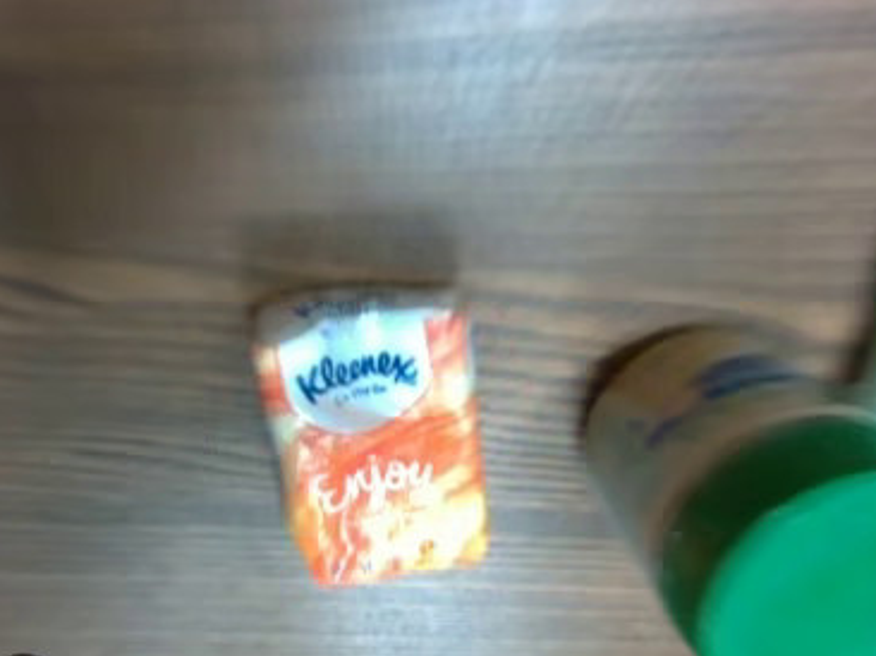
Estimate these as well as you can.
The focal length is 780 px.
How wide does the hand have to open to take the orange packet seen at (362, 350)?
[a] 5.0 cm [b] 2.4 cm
[a]

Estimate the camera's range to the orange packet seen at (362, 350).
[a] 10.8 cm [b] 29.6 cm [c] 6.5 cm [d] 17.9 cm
[d]

